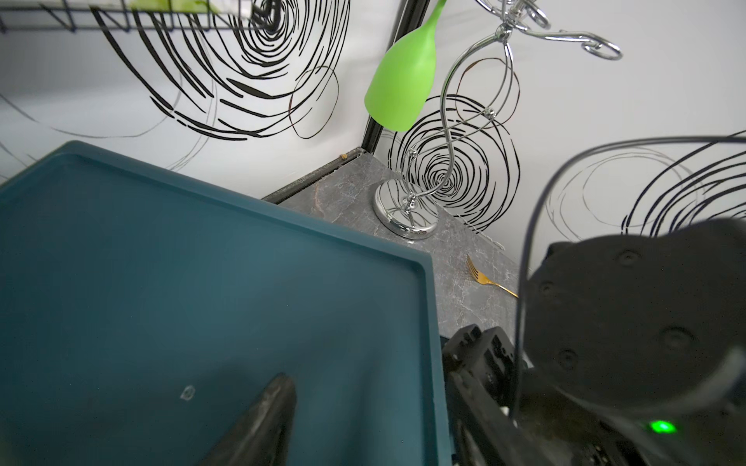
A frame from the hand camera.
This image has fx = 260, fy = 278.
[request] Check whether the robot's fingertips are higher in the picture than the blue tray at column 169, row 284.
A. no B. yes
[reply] A
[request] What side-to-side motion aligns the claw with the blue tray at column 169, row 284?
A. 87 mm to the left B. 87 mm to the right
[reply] A
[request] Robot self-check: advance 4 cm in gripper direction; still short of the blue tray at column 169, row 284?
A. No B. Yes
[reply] A
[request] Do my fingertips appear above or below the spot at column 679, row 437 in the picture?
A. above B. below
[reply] A
